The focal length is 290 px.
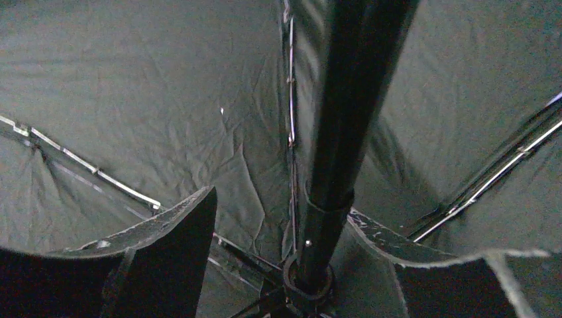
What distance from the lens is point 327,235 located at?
0.098 m

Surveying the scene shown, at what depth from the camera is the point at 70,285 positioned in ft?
0.160

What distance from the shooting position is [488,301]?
0.035 meters

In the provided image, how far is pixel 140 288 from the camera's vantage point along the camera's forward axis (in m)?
0.068

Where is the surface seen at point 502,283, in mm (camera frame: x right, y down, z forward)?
(26, 14, 33)

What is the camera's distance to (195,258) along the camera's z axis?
0.358 ft

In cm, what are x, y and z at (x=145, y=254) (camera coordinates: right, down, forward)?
(-3.3, 2.3, 7.0)

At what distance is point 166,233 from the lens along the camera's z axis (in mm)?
85

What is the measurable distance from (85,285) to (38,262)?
0.038ft

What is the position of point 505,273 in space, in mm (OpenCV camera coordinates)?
(26, 13, 32)

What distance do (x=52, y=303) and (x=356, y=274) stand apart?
0.224 ft

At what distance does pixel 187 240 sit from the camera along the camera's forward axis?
0.329ft

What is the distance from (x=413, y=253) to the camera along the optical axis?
69 millimetres

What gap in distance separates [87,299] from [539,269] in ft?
0.233

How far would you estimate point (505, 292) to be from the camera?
32 millimetres

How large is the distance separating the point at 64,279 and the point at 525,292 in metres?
0.065

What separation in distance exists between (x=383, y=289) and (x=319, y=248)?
4.6cm
